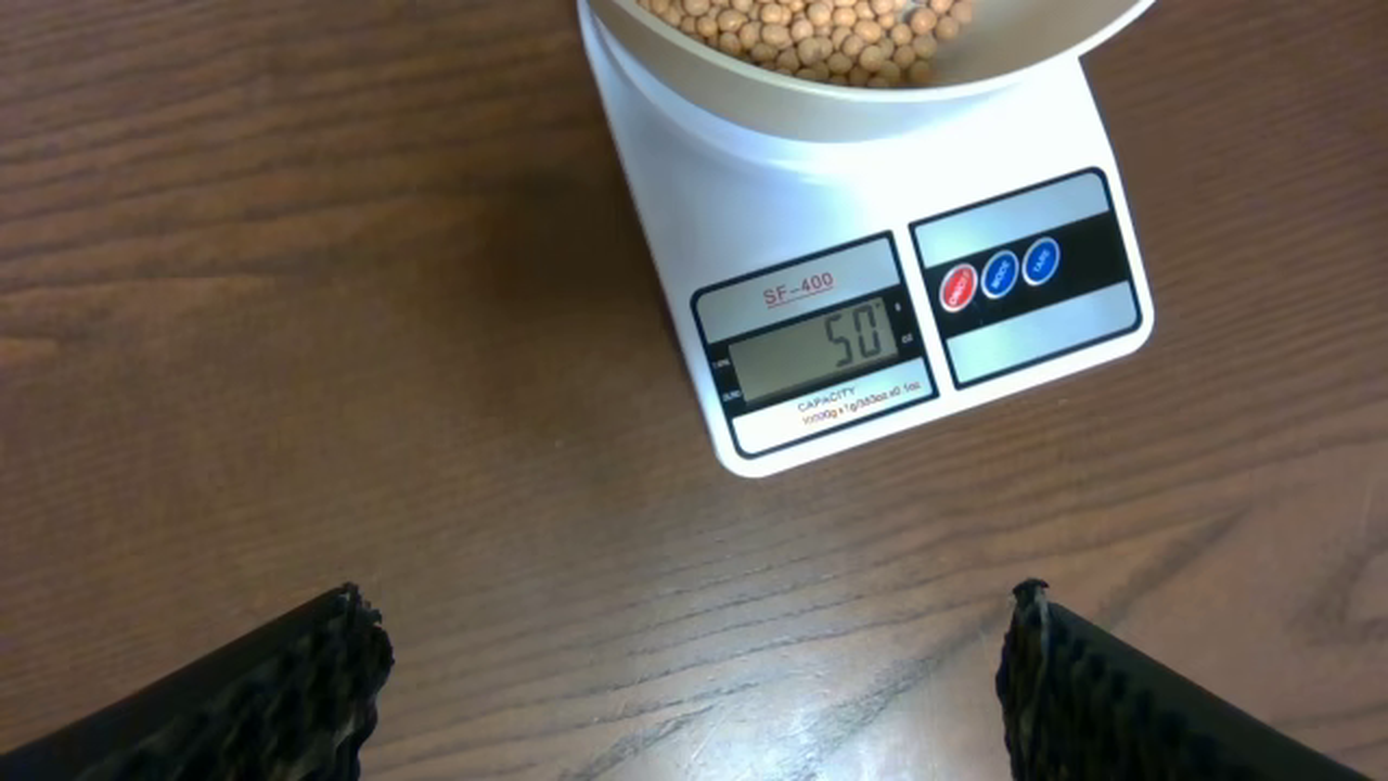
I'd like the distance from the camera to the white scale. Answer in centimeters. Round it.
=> Around 22 cm
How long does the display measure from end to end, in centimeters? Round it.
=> Around 5 cm
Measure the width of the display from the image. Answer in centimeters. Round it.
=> Around 2 cm
